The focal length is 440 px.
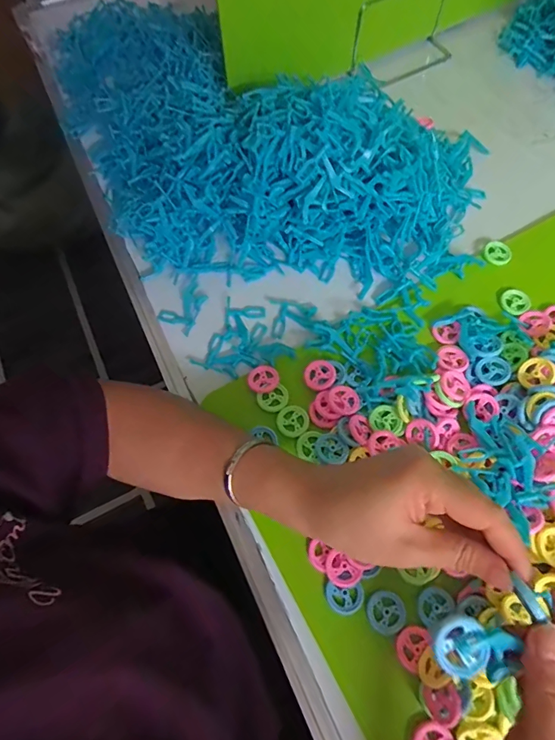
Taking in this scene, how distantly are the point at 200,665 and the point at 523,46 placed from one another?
81.5 centimetres

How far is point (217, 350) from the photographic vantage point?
1.436 feet

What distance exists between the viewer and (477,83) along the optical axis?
0.585 meters

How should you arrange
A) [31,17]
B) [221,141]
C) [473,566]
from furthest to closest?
[31,17] → [221,141] → [473,566]

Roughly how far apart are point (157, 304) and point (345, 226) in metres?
0.210

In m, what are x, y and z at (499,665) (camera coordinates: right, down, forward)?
(0.116, 0.154, 0.227)

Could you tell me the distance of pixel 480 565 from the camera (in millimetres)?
245

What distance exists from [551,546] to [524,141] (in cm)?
47.3

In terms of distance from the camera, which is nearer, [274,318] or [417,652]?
[417,652]

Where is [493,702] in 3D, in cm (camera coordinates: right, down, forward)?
(14.7, 22.5, 29.7)

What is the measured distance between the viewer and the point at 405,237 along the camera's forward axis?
457mm

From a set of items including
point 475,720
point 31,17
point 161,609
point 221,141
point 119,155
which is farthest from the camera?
point 31,17

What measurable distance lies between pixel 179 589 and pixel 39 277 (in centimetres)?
96.6

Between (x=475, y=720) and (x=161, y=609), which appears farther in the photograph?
(x=161, y=609)

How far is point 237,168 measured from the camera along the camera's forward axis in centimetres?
42.9

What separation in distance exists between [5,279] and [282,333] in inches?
37.25

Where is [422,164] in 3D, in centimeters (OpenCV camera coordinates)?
(14.3, -20.3, 43.2)

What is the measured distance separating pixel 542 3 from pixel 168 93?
520 millimetres

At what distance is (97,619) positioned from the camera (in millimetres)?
278

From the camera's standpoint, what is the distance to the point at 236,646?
1.399 feet

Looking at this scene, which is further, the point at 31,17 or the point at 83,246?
the point at 83,246

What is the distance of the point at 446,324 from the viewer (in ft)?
1.425

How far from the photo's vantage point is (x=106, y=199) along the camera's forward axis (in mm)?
517
